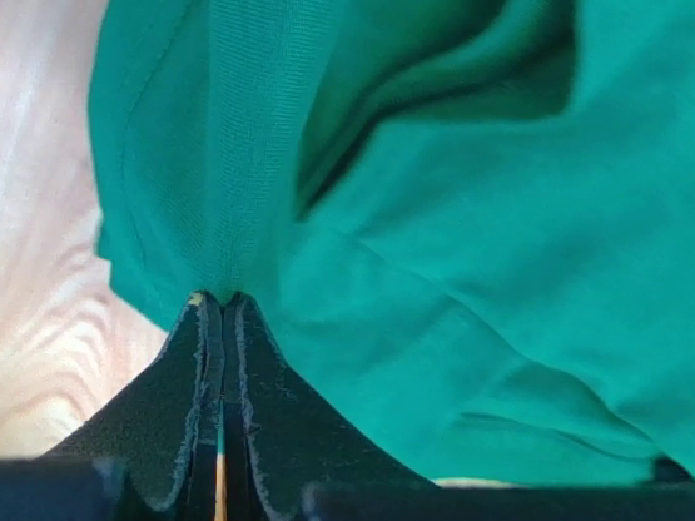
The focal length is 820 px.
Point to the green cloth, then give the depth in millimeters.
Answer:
(621, 134), 200 millimeters

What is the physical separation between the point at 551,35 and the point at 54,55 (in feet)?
0.406

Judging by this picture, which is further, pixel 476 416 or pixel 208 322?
pixel 476 416

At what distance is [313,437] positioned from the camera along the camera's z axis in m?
0.086

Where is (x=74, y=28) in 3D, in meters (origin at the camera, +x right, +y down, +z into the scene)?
(-0.071, -0.060, 0.201)

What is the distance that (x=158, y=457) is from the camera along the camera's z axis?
78 mm

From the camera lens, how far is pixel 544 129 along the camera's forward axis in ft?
0.634

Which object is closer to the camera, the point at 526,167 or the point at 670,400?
the point at 526,167

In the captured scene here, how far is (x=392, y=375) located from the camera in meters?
0.239

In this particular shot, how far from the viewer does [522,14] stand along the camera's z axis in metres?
0.179

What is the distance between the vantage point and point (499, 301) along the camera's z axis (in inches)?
8.84

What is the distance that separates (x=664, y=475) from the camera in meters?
0.253

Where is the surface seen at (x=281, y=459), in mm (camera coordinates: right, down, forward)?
(-7, 19, 80)

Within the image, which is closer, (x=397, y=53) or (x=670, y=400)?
(x=397, y=53)

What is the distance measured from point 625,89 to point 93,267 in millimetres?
152

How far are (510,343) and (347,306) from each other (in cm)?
4.5

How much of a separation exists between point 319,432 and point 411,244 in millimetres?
131

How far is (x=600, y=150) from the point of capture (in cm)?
20.3
